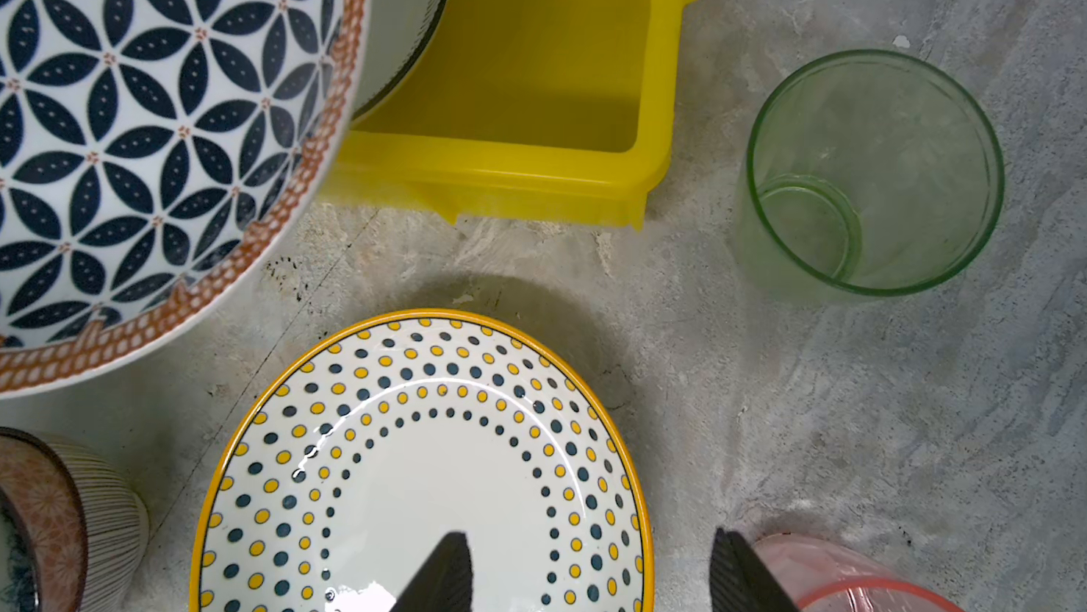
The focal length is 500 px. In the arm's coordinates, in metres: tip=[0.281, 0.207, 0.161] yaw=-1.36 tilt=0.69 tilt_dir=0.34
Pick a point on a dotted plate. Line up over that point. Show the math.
Dotted plate: at (429, 428)
Where the gripper would land: (614, 468)
Gap right in the image ≈ -0.094 m
Gap up in the image ≈ 0.014 m
Image right, in the arm's axes = (cos(yaw), sin(yaw)) = (cos(-1.36), sin(-1.36)) = (0.209, -0.978)
Image up, in the arm's axes = (-sin(yaw), cos(yaw)) = (0.978, 0.209)
Move = gap right × image right + gap up × image up = -0.094 × (0.209, -0.978) + 0.014 × (0.978, 0.209) = (-0.006, 0.095) m
Target = tip + move = (0.281, 0.207) + (-0.006, 0.095) = (0.275, 0.302) m
Distance to move = √((-0.006)² + 0.095²) = 0.095 m
Lined up to begin with (within 0.02 m)? 0.095 ≥ 0.02, so no
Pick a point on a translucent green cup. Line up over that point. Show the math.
Translucent green cup: at (870, 196)
Where the gripper would land: (614, 468)
Gap right in the image ≈ 0.125 m
Gap up in the image ≈ 0.117 m
Image right, in the arm's axes = (cos(yaw), sin(yaw)) = (cos(-1.36), sin(-1.36)) = (0.209, -0.978)
Image up, in the arm's axes = (-sin(yaw), cos(yaw)) = (0.978, 0.209)
Move = gap right × image right + gap up × image up = 0.125 × (0.209, -0.978) + 0.117 × (0.978, 0.209) = (0.141, -0.098) m
Target = tip + move = (0.281, 0.207) + (0.141, -0.098) = (0.422, 0.109) m
Distance to move = √(0.141² + (-0.098)²) = 0.172 m
Lined up to begin with (within 0.02 m)? 0.172 ≥ 0.02, so no
